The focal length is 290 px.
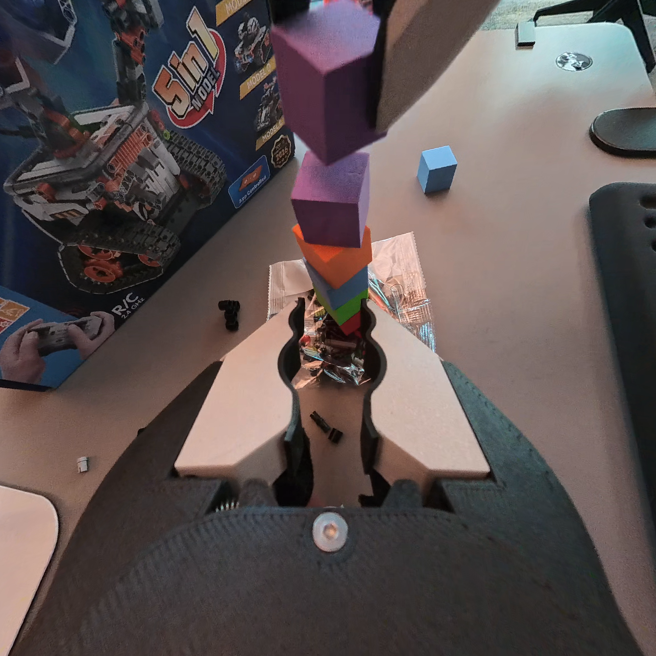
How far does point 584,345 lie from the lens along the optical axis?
0.20 meters

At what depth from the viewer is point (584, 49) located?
0.32 meters

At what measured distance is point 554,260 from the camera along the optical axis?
0.22m

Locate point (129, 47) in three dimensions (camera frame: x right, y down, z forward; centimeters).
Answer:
(-10.6, -15.1, 15.9)

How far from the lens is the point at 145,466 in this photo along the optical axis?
6.3 centimetres

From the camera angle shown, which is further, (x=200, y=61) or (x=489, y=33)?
(x=489, y=33)

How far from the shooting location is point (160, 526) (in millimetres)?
53

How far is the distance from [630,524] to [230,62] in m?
0.38

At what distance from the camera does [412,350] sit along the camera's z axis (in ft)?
0.32

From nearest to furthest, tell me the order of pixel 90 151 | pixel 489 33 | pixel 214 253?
pixel 90 151
pixel 214 253
pixel 489 33

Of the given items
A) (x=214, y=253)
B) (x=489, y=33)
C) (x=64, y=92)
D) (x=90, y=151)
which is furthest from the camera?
(x=489, y=33)

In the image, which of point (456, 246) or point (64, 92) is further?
point (456, 246)

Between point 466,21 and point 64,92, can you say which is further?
point 64,92

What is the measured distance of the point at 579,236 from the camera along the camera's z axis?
230 millimetres

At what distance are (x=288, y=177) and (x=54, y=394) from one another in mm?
286

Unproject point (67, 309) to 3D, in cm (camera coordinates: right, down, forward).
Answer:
(-18.5, -1.3, 20.8)

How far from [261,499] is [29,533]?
251 millimetres

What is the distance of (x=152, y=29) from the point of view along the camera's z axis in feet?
0.53

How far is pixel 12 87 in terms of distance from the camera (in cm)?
13.5

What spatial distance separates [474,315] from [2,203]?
0.958ft

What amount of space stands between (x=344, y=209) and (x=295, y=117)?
3.1 centimetres

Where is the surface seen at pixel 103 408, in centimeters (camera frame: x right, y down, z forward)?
(-17.4, 6.3, 22.5)
